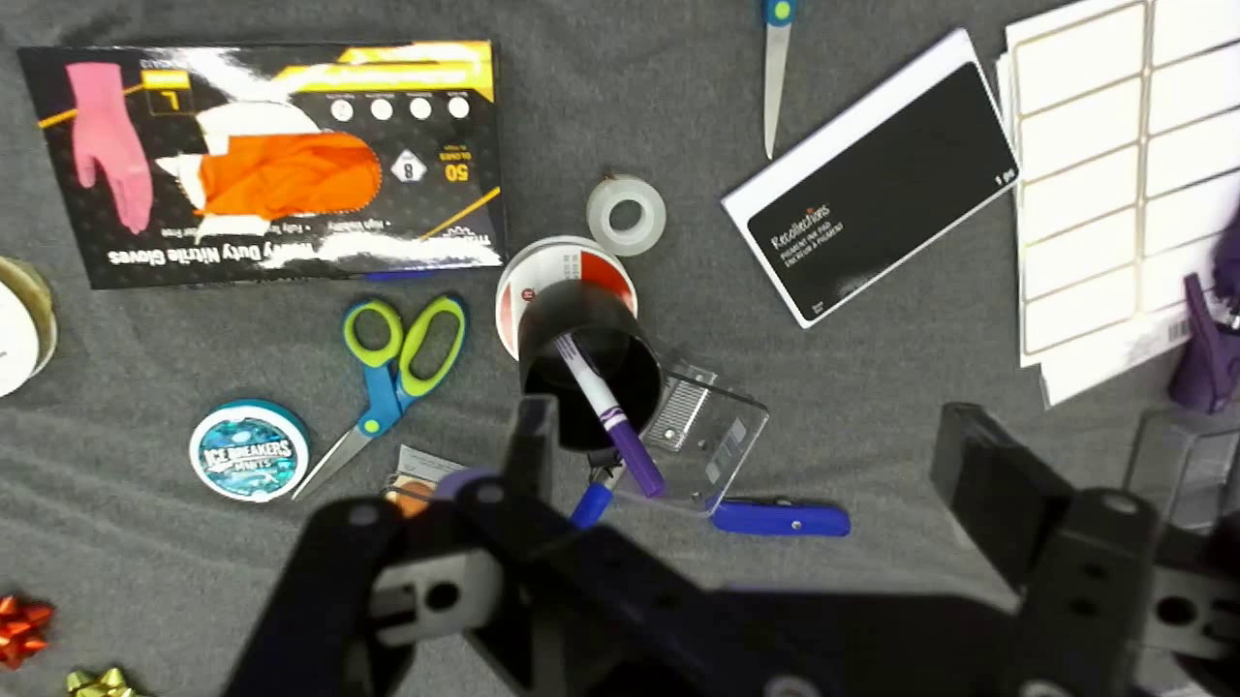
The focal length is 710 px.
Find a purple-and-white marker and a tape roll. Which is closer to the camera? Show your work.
Purple-and-white marker: pixel (613, 419), depth ≈ 40.3 cm
Tape roll: pixel (622, 187), depth ≈ 48.8 cm
Comparison: 40.3 < 48.8
Closer: purple-and-white marker
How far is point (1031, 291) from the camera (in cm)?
57.2
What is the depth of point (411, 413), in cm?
54.9
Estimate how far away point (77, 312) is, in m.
0.480
